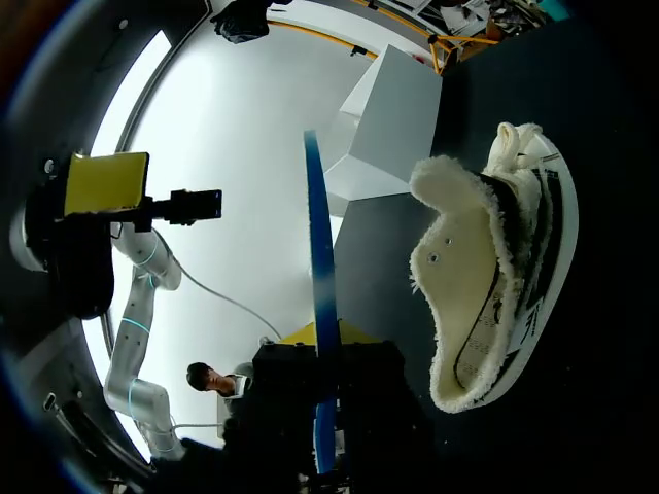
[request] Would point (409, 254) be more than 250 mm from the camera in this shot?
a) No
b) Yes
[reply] b
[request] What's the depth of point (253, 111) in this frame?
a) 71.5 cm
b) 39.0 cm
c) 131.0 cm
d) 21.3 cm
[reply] c
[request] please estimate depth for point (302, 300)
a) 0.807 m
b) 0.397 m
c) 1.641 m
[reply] c
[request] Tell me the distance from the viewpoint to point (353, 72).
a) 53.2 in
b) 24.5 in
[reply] a
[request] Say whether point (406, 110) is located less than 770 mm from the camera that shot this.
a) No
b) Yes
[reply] b
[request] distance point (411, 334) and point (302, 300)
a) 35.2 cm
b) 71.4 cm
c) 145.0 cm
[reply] c
